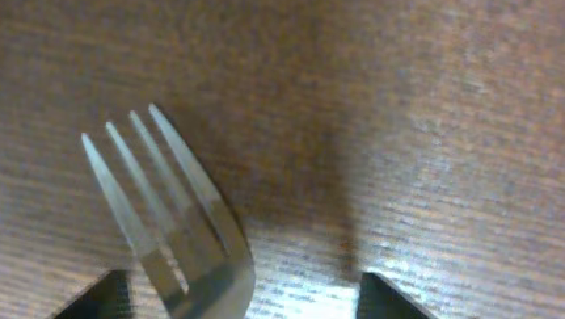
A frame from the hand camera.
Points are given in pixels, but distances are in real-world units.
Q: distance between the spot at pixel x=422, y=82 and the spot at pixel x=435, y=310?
56 millimetres

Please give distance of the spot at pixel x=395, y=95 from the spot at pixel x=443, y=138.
15 millimetres

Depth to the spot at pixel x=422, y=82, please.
99 millimetres

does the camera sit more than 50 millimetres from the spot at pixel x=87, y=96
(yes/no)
yes

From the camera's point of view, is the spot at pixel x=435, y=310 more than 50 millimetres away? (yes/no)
yes

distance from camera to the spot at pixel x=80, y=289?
104 millimetres

